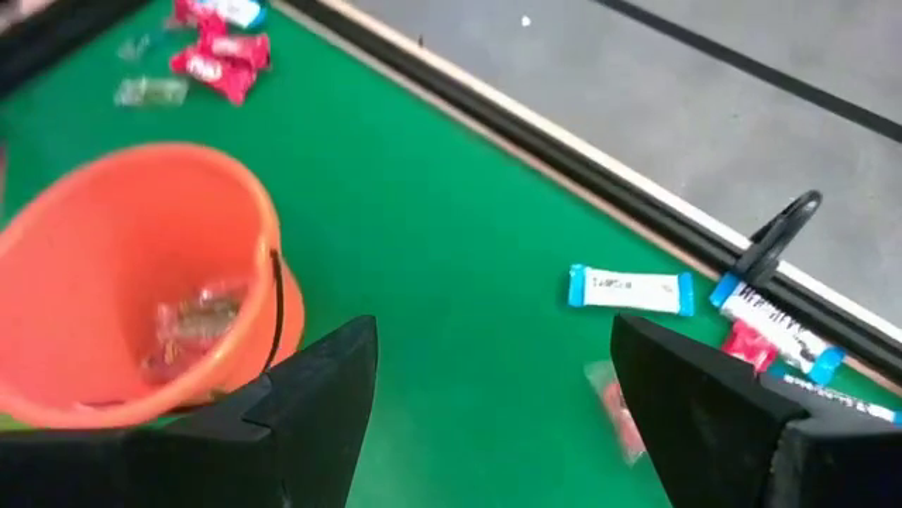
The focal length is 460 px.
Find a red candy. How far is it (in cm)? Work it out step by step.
Pixel: (227, 76)
Edges: (180, 53), (248, 88)
Size in pixels = √((248 − 180)² + (88 − 53)²) = 76 px
Physical size ≈ 8.4 cm
Depth = focal length × physical size / size in pixels = 460 × 8.4 / 76 = 50.8 cm
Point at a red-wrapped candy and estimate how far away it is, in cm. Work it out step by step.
Pixel: (245, 50)
Edges: (205, 52), (269, 52)
Size in pixels = 269 − 205 = 64 px
Physical size ≈ 7.1 cm
Depth = focal length × physical size / size in pixels = 460 × 7.1 / 64 = 51.0 cm
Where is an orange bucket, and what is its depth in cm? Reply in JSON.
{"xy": [155, 223], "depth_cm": 31.8}
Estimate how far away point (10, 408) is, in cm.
22.2
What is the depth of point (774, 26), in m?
1.688
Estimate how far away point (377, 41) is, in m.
0.495
